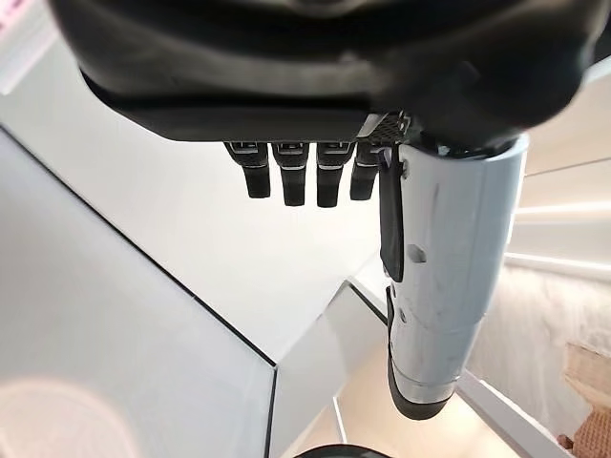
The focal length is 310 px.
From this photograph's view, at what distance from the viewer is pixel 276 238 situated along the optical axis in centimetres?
138.9

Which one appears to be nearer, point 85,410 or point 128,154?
point 85,410

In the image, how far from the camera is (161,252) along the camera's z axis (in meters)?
1.319

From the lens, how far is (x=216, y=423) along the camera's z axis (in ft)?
3.172

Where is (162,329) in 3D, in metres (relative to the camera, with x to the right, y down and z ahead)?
(-0.541, 0.373, 1.103)

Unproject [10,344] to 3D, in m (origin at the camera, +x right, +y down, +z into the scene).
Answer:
(-0.698, 0.274, 0.702)

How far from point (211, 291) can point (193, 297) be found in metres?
0.088

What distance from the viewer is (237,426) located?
1014 mm

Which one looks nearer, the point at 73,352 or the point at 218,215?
the point at 73,352

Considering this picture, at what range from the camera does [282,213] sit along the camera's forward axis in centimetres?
136.9

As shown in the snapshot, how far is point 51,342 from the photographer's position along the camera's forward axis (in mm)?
778

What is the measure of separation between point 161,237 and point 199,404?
67.2 centimetres

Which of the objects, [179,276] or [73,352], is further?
[179,276]

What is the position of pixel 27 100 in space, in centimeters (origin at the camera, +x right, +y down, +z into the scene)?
(-106.4, -46.4, 113.2)

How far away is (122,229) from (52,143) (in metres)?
0.406

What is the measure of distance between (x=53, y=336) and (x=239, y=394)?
0.624 meters

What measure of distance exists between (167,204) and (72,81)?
0.552 m

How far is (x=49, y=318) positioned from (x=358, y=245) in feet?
3.716

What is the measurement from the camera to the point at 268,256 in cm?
140.0

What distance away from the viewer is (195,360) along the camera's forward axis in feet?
3.644

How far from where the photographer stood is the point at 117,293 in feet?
3.524
